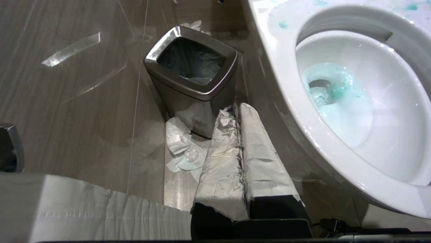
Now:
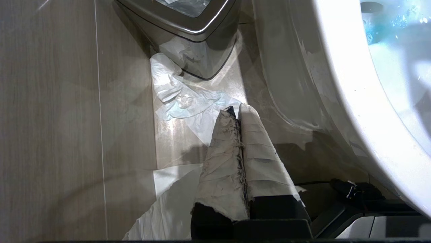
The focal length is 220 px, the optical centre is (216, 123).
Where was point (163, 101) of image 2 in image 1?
[174, 154]
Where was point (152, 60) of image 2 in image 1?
[168, 123]
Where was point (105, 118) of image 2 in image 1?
[134, 151]
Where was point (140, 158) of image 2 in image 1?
[151, 197]
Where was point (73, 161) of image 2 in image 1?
[113, 169]
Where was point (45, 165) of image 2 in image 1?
[100, 162]
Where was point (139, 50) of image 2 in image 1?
[159, 115]
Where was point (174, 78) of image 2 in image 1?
[184, 136]
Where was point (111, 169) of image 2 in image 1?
[132, 192]
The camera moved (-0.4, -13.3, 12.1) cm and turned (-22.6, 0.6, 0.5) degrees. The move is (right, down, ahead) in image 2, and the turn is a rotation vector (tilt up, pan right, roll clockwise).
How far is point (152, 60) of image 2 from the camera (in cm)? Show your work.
Match in image 1: (168, 123)
Lens distortion: small
With the camera's turn undone = (168, 123) rotated by (22.6, -0.6, -0.5) degrees = (161, 32)
Parallax in y = 32 - 60 = -28 px
Pixels from centre = 32 - 123 = -91 px
Depth = (focal length * move down - pixels from centre * move ahead) / parallax = (220 * (-13.3) - (-91) * 12.1) / (-28) = (-2926 - (-1101.1)) / (-28) = -1824.9 / (-28) = 65.2 cm
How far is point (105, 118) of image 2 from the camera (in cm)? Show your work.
Match in image 1: (134, 151)
Lens distortion: small
With the camera's turn undone = (134, 151) rotated by (22.6, -0.6, -0.5) degrees = (129, 63)
Parallax in y = 63 - 118 = -55 px
Pixels from centre = 63 - 123 = -60 px
Depth = (focal length * move down - pixels from centre * move ahead) / parallax = (220 * (-13.3) - (-60) * 12.1) / (-55) = (-2926 - (-726)) / (-55) = -2200 / (-55) = 40.0 cm
